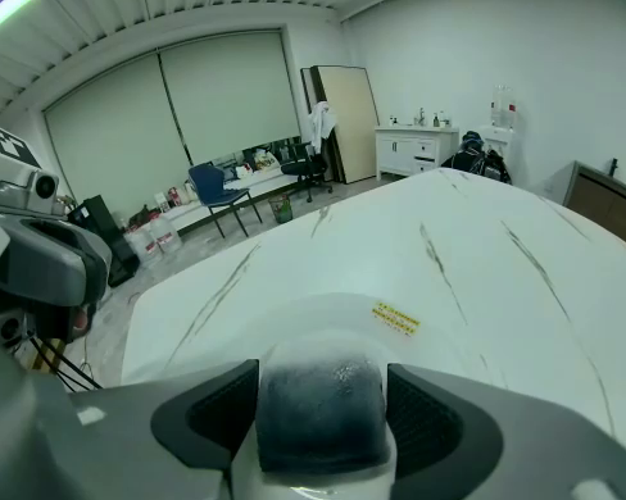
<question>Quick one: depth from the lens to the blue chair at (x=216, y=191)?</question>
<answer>Seen from the camera, the blue chair at (x=216, y=191) lies at a depth of 2.17m.</answer>
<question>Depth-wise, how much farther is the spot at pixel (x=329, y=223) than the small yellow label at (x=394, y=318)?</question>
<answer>The range offset of the spot at pixel (x=329, y=223) beyond the small yellow label at (x=394, y=318) is 0.14m.</answer>
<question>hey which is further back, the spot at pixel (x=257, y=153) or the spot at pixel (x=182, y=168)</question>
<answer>Between the spot at pixel (x=257, y=153) and the spot at pixel (x=182, y=168), the greater distance from the camera belongs to the spot at pixel (x=257, y=153).</answer>
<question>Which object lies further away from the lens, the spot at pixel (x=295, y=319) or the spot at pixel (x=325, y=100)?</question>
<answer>Between the spot at pixel (x=295, y=319) and the spot at pixel (x=325, y=100), the object deeper in the scene is the spot at pixel (x=325, y=100).</answer>
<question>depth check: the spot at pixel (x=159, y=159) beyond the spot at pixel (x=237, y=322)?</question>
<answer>Yes</answer>
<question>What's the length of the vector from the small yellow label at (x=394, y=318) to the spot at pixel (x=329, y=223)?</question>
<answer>The small yellow label at (x=394, y=318) and the spot at pixel (x=329, y=223) sit about 0.17m from each other.</answer>
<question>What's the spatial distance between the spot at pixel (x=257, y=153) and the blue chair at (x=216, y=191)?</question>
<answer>The spot at pixel (x=257, y=153) and the blue chair at (x=216, y=191) are 1.38m apart.</answer>
